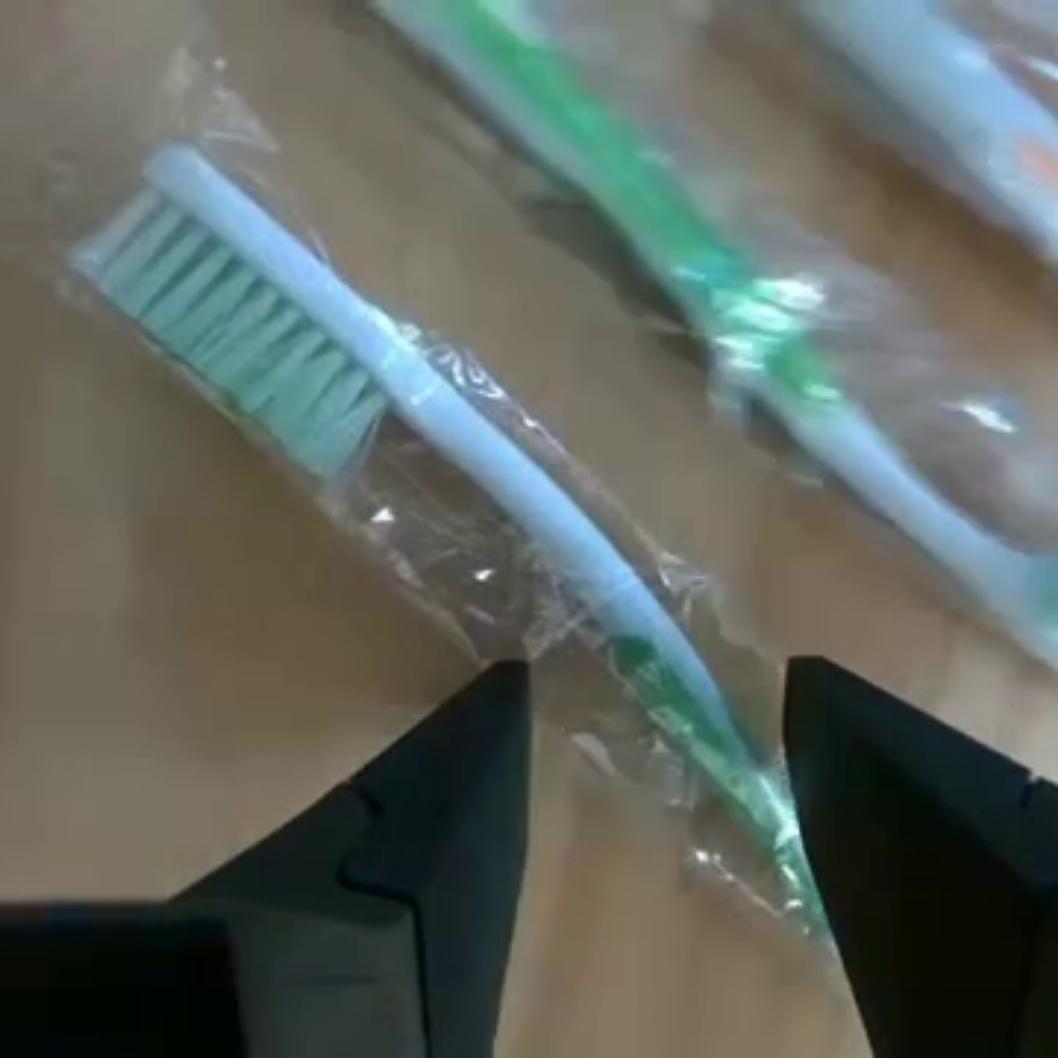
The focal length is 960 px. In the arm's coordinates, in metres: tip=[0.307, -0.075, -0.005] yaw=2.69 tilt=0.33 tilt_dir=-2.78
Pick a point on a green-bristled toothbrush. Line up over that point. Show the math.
Green-bristled toothbrush: at (477, 468)
Going straight down, the gripper lands at: (669, 684)
Gap right in the picture ≈ -0.021 m
Gap up in the picture ≈ 0.025 m
Picture right, in the arm's axes = (cos(yaw), sin(yaw)) = (cos(2.69), sin(2.69)) = (-0.900, 0.436)
Picture up, in the arm's axes = (-sin(yaw), cos(yaw)) = (-0.436, -0.900)
Move = gap right * picture right + gap up * picture up = -0.021 * (-0.900, 0.436) + 0.025 * (-0.436, -0.900) = (0.008, -0.032) m
Target = tip + move = (0.307, -0.075) + (0.008, -0.032) = (0.315, -0.107) m
Distance to move = sqrt(0.008^2 + (-0.032)^2) = 0.033 m
Lined up to begin with (within 0.02 m)? 0.033 >= 0.02, so no
